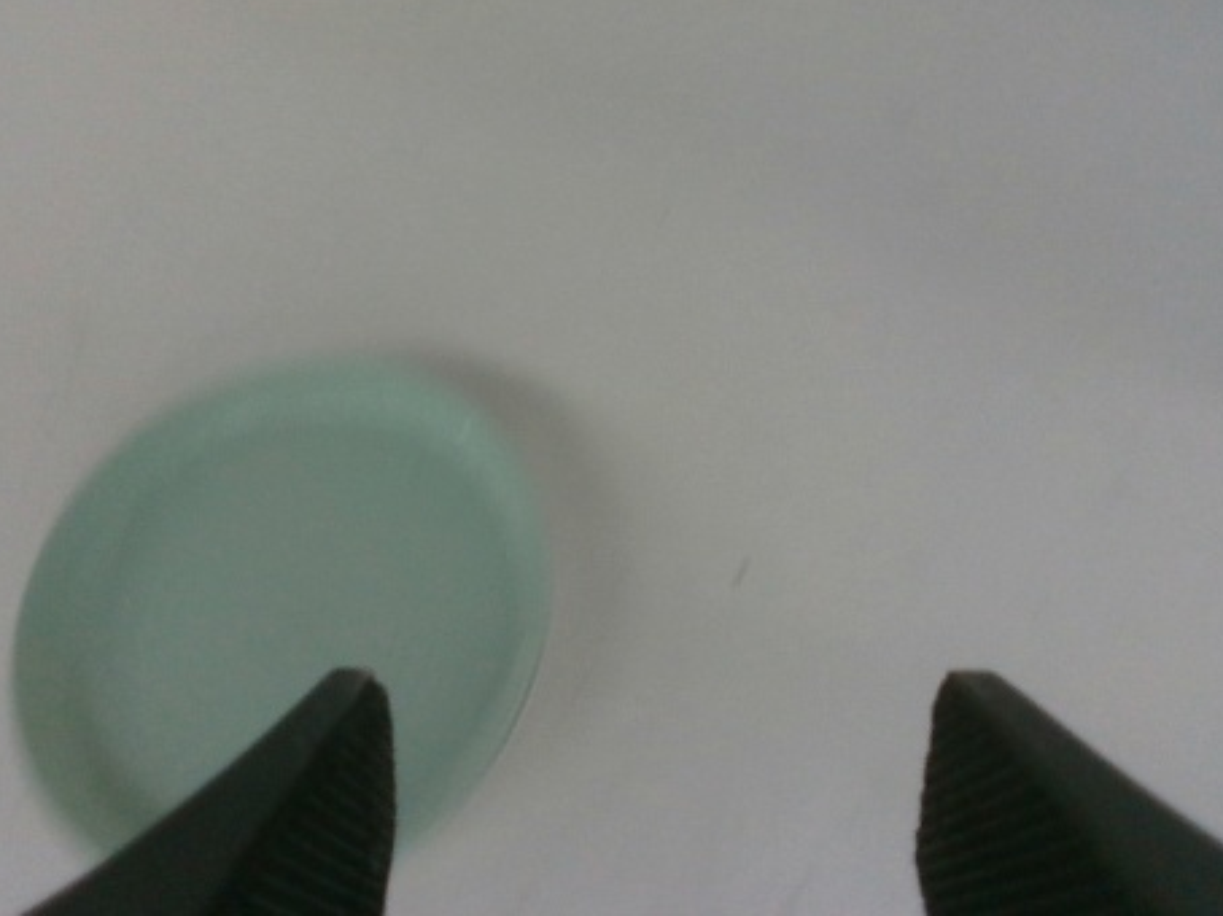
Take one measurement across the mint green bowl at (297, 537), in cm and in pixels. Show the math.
True size ≈ 18.5 cm
Edges: (22, 606), (547, 601)
Size in the image = √((547 - 22)² + (606 - 601)²) = 525 px
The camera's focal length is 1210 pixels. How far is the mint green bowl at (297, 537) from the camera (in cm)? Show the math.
Depth = focal length · true size / size in the image = 1210 · 18.5 / 525 = 42.6 cm
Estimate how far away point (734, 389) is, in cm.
46.4
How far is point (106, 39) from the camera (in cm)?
59.9
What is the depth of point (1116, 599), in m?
0.407
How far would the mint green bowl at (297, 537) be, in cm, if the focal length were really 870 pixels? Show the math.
Depth = focal length · true size / size in the image = 870 · 18.5 / 525 = 30.7 cm
